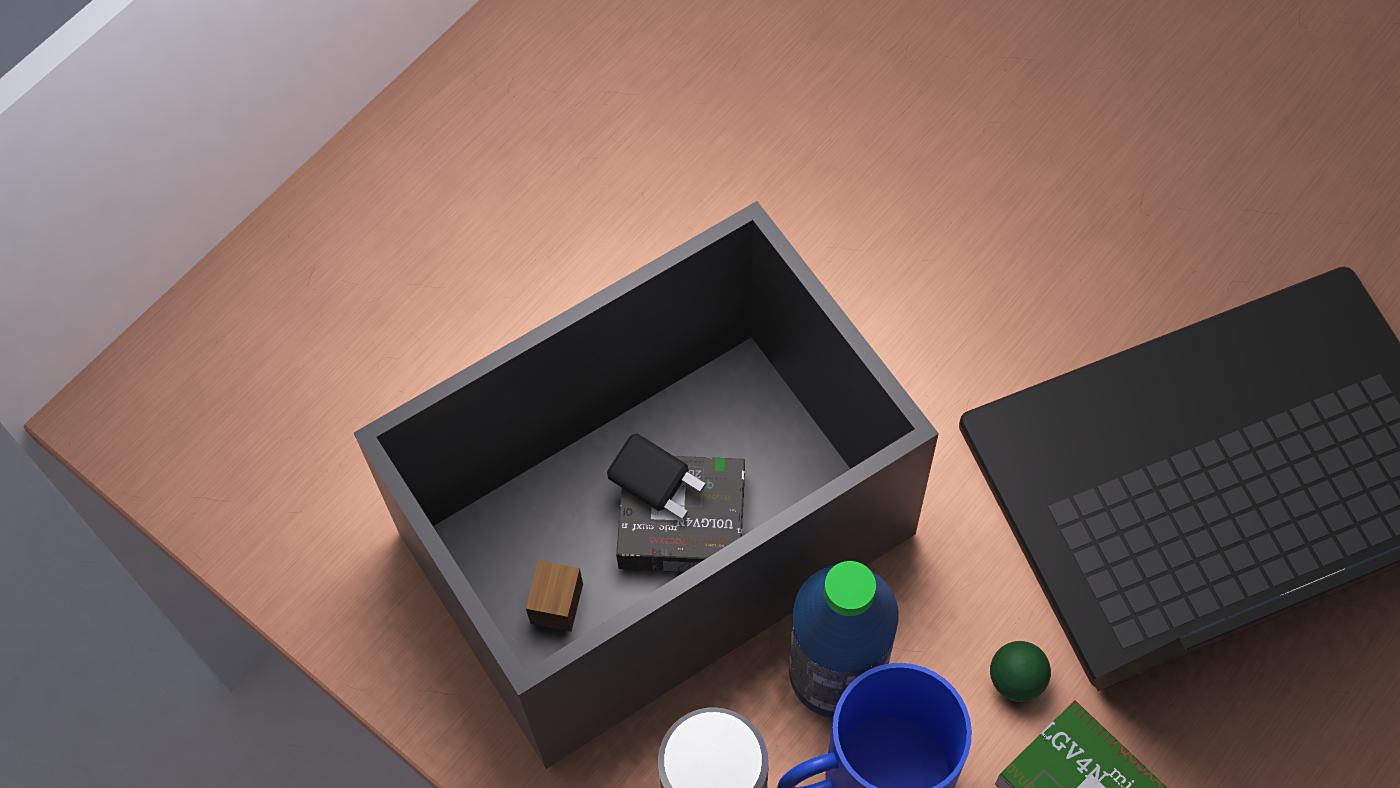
How much distance separates the camera from point x=765, y=754, in m? Format: JSON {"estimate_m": 1.12}
How far back from the lens is the bottle seen at x=839, y=632, in m? Format: JSON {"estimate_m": 1.13}
distance camera the ball seen at x=1020, y=671
Report lengths in m. Format: JSON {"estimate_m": 1.22}
Tell me the distance from the viewpoint to the block seen at x=554, y=595. Report lengths in m. Format: JSON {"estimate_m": 1.25}
In this photo, does point x=628, y=587 lie less than 0.87 metres from the point the shot was taken from? Format: JSON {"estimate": false}
From the camera's point of view, is the laptop seen at x=1205, y=474 more than 0.8 metres away? Format: JSON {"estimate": true}
